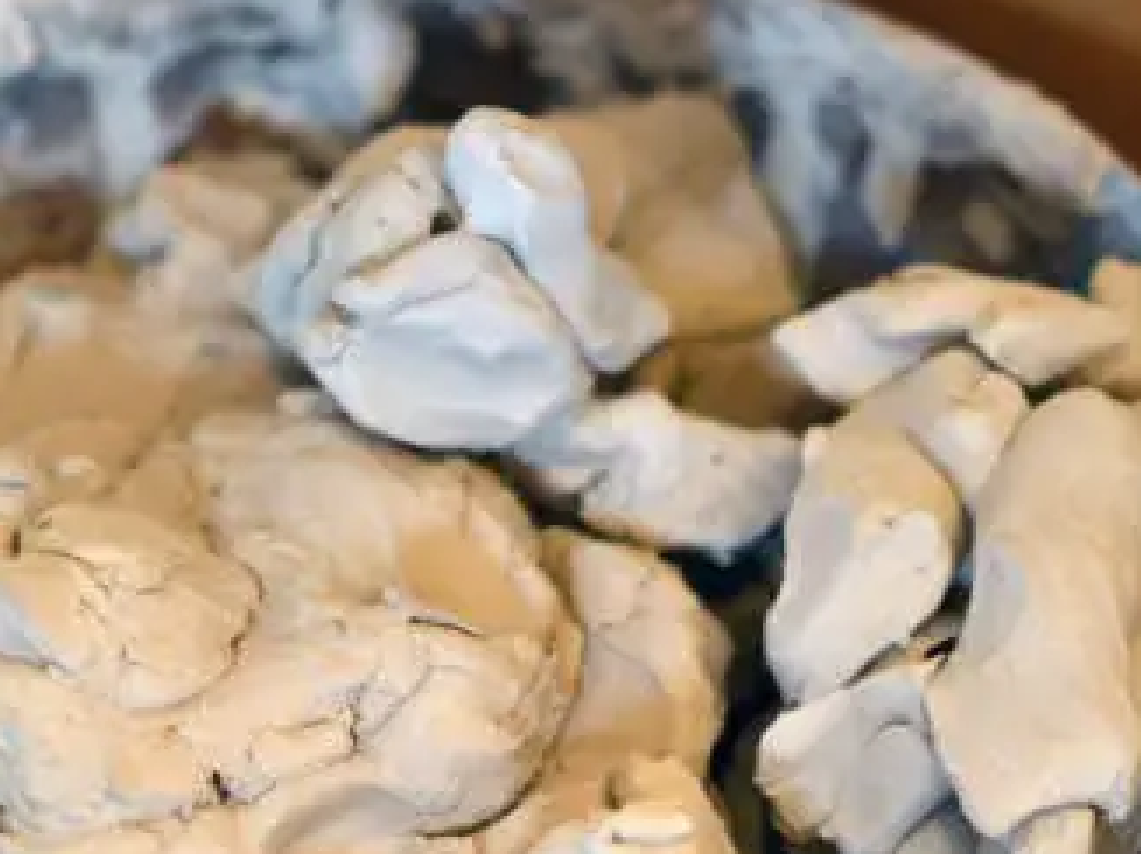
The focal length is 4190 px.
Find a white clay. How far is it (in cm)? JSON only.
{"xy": [523, 274], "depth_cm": 68.6}
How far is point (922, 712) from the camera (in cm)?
66.1
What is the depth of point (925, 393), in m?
0.692
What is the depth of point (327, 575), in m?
0.686
